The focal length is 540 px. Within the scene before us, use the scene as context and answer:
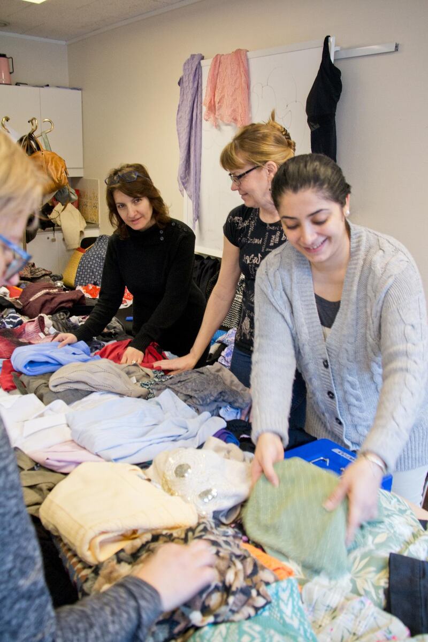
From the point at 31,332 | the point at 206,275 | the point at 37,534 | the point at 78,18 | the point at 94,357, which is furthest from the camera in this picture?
the point at 78,18

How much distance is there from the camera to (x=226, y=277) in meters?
2.11

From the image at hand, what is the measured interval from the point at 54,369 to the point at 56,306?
150cm

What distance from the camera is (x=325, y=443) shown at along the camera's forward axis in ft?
4.70

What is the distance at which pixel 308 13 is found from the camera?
10.7 feet

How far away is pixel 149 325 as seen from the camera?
2225 mm

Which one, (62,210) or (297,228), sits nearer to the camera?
(297,228)

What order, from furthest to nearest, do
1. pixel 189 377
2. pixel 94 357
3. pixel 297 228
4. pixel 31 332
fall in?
pixel 31 332
pixel 94 357
pixel 189 377
pixel 297 228

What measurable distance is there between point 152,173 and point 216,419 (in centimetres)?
381

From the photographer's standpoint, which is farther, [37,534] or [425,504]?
[425,504]

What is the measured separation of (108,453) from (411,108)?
2.43 m

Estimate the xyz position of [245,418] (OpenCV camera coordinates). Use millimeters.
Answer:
(101, 310, 1727)

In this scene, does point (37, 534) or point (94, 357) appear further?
point (94, 357)

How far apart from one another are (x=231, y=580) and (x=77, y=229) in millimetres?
5033

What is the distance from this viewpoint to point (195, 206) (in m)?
4.21

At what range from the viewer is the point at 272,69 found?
11.2ft

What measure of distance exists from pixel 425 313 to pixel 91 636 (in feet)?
2.95

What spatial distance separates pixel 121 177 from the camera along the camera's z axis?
87.0 inches

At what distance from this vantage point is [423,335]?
1.19 m

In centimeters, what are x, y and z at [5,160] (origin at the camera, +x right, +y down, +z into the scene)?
(-26, -20, 67)

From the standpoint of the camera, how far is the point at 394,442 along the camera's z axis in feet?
3.53

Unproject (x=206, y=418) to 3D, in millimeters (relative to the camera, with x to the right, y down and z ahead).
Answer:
(-22, 274, 1532)

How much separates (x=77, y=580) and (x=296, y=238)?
880mm
